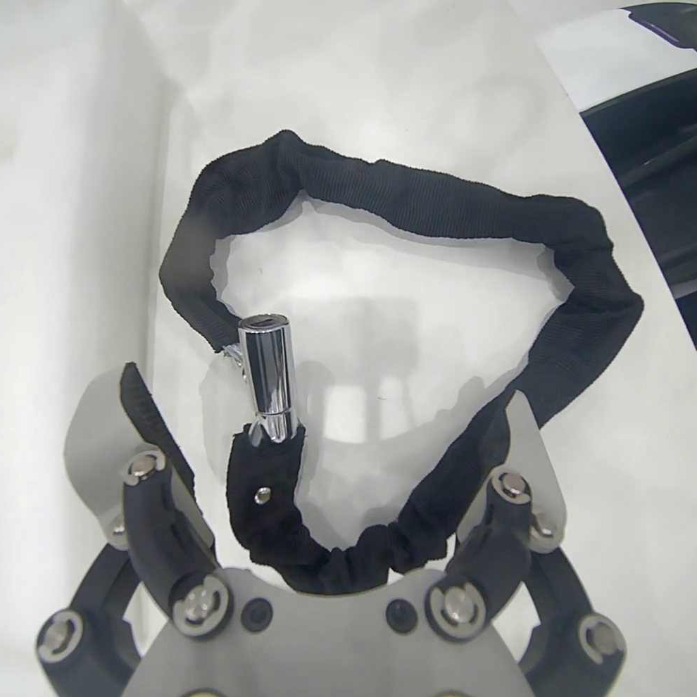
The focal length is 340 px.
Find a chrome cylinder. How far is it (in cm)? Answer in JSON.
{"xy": [264, 341], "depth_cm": 11.8}
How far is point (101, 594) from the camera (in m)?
0.074
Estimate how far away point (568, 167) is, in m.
0.153
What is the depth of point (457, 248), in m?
0.155
